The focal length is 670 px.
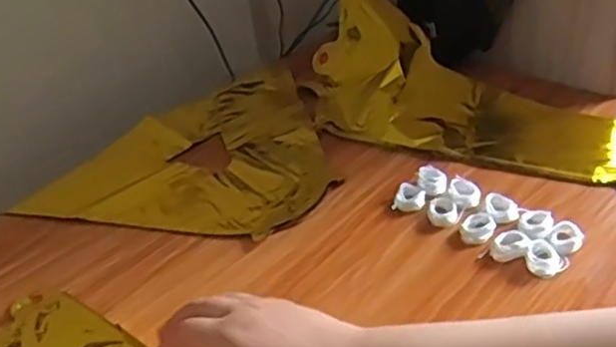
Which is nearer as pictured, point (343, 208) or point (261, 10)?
point (343, 208)

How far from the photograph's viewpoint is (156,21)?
95.4cm

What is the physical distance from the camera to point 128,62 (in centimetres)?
102.0

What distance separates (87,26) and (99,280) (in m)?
0.56

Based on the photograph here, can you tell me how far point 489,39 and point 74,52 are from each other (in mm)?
648

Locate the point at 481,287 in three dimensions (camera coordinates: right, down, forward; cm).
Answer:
(13.4, 8.8, 51.5)

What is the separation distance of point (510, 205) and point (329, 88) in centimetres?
28.3

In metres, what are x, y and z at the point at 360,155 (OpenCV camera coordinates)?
(0.054, -0.019, 0.685)

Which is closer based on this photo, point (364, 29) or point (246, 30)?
point (364, 29)

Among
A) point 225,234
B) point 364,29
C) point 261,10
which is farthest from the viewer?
point 261,10

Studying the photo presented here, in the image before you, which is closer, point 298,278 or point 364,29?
point 298,278

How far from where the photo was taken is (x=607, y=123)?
0.67m

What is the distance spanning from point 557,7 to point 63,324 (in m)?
0.58

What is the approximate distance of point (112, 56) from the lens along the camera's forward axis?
3.363 feet

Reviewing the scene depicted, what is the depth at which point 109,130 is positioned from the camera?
1113 mm

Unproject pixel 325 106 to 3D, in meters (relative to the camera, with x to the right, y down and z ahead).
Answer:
(0.020, -0.076, 0.753)

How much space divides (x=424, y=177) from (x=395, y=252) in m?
0.10

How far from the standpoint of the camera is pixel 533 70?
2.533 feet

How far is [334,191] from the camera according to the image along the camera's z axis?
639 mm

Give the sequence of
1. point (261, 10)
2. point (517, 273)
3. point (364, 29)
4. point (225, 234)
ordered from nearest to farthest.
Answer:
point (517, 273), point (225, 234), point (364, 29), point (261, 10)

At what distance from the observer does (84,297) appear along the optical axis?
564mm

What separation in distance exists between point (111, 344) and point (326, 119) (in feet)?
1.15

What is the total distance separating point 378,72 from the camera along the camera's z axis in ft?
2.44
